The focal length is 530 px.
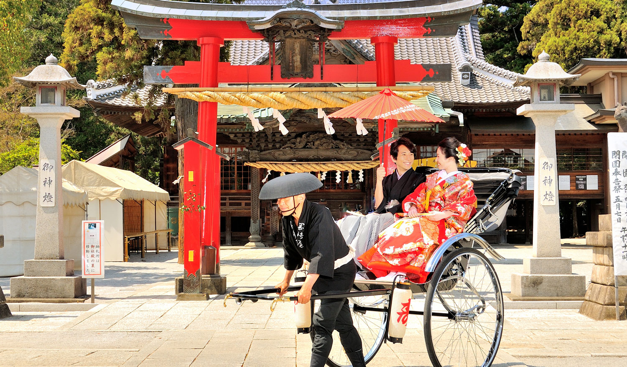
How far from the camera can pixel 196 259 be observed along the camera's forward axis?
297 inches

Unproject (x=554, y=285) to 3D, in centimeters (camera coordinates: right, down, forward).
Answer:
(333, 141, 731)

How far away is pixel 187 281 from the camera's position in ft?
24.7

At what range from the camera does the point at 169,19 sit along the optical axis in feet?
26.4

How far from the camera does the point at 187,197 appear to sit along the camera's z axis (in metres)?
7.55

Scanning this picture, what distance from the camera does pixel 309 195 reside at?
18.4 m

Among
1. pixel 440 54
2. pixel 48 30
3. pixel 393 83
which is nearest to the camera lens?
pixel 393 83

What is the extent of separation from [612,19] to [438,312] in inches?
871

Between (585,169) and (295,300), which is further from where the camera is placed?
(585,169)

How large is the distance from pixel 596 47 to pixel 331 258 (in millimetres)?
21845

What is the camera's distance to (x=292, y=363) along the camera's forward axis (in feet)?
14.8

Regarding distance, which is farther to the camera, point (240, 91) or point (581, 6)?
point (581, 6)

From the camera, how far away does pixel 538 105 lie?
754 cm

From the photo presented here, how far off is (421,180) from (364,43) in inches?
638

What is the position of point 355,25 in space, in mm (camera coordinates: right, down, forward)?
(661, -2465, 8227)

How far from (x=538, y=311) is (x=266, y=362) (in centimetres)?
415

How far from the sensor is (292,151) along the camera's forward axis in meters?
17.0

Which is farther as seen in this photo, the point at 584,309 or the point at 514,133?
the point at 514,133

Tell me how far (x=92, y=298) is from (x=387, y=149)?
4657 millimetres

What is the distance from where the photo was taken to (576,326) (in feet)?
20.0

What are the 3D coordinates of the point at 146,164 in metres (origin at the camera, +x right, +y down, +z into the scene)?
(-8.67, -1.01, 27.50)

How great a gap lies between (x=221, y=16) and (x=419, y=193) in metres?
4.63

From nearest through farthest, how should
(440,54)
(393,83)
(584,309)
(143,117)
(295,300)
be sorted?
(295,300)
(584,309)
(393,83)
(143,117)
(440,54)
